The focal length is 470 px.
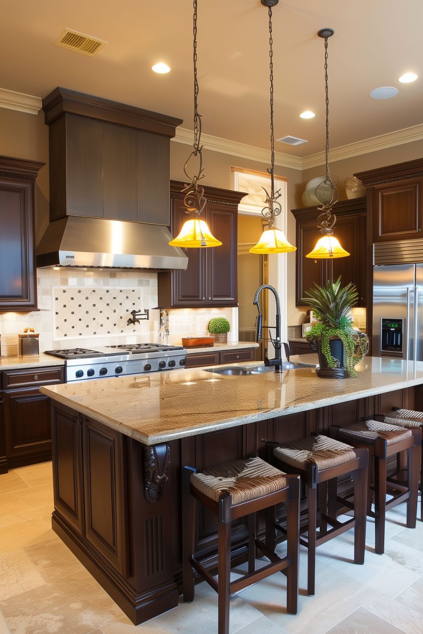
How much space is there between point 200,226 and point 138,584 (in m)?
1.86

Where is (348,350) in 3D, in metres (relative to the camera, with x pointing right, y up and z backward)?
(0.86, -0.21, -2.94)

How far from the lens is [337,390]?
252 cm

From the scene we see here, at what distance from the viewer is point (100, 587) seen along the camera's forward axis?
2329 millimetres

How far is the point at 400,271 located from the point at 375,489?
9.73ft

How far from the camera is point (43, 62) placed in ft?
12.1

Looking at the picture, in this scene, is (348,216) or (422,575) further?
(348,216)

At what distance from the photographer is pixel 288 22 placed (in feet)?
10.5

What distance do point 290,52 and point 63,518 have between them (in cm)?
368

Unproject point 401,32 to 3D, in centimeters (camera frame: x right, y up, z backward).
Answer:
(137, 205, -334)

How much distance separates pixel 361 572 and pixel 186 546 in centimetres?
96

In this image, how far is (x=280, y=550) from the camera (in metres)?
2.60

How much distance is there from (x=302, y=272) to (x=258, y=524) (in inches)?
174

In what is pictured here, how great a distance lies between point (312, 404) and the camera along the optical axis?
223cm

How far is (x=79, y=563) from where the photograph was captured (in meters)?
2.55

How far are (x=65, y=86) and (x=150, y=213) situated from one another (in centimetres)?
138

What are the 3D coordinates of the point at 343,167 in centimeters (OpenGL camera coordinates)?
(174, 197, -611)

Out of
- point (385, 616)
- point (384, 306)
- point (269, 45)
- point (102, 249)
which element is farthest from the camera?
point (384, 306)

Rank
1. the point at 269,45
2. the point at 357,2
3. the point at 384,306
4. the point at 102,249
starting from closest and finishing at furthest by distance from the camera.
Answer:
the point at 357,2
the point at 269,45
the point at 102,249
the point at 384,306

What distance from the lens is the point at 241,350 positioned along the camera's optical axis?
544 centimetres

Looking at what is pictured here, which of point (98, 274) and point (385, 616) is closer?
point (385, 616)

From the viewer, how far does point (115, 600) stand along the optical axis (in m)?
2.22

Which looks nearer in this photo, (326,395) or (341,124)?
(326,395)
